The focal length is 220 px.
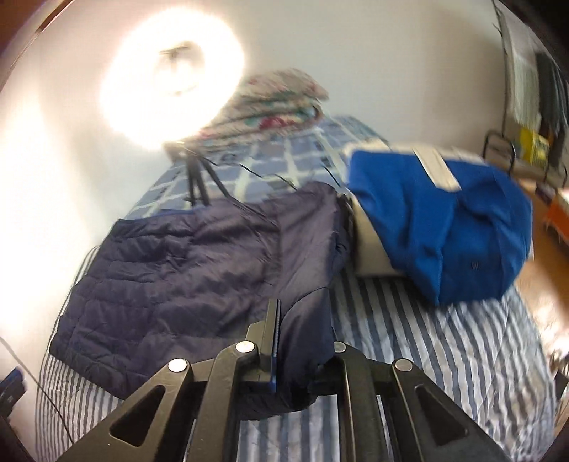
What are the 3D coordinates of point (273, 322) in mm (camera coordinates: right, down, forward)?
(-6, 33, 90)

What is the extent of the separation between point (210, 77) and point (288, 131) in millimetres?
595

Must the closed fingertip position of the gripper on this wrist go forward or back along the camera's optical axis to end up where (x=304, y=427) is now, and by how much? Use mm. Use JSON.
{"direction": "forward", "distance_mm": 30}

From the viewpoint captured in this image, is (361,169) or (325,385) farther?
(361,169)

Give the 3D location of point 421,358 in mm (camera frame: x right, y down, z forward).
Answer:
(154, 130, 188)

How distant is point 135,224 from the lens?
40.7 centimetres

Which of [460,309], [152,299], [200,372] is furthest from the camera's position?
[152,299]

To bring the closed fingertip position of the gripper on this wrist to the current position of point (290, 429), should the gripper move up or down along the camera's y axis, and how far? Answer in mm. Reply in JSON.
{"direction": "down", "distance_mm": 149}

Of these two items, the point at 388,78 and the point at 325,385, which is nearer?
the point at 325,385

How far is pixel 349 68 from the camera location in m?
1.008

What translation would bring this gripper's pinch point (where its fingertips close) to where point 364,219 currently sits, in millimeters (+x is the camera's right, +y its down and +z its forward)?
(91, -66, 116)

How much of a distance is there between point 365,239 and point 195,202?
1.318 feet

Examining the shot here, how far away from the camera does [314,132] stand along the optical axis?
862 mm

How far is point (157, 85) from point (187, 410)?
0.568 metres

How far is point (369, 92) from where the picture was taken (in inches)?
43.52

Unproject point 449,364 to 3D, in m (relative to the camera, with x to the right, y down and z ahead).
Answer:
(0.189, 0.139, 0.170)

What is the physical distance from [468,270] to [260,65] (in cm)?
147.1

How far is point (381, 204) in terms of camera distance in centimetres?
24.0

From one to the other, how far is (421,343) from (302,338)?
211 millimetres

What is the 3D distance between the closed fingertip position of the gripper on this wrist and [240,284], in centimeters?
16.5

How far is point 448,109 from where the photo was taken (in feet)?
3.470

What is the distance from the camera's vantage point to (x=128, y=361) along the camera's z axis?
0.200 meters

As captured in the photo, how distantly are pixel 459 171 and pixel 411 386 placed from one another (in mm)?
361

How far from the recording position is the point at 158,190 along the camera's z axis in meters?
0.709

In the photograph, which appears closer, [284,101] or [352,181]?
[352,181]

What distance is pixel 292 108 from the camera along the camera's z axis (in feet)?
2.732

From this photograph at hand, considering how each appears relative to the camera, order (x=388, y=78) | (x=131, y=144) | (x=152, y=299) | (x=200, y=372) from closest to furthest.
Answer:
(x=200, y=372), (x=152, y=299), (x=131, y=144), (x=388, y=78)
